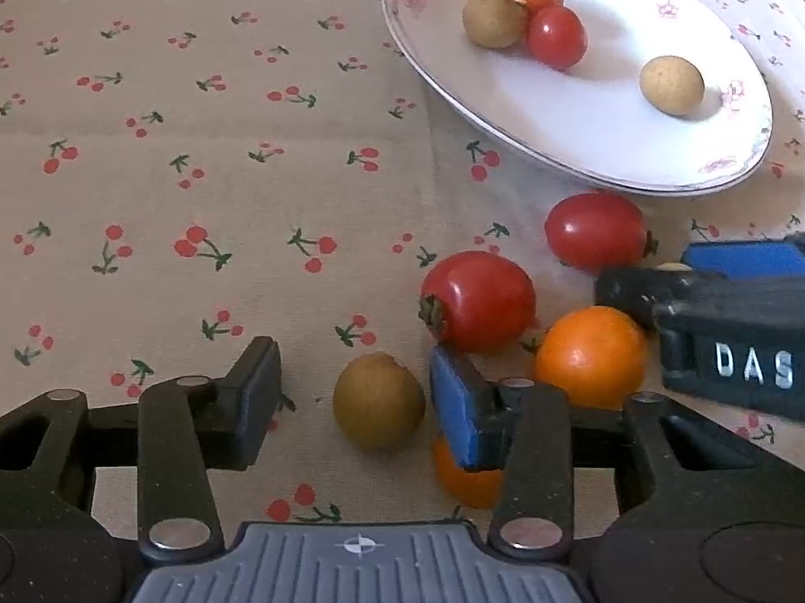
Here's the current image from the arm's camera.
To centre the white flowered plate at [588, 122] in the frame, would a left or right pan of the camera help?
Answer: Right
Would cropping away the left half of this picture keep the part of the white flowered plate at [588, 122] in view?
Answer: Yes
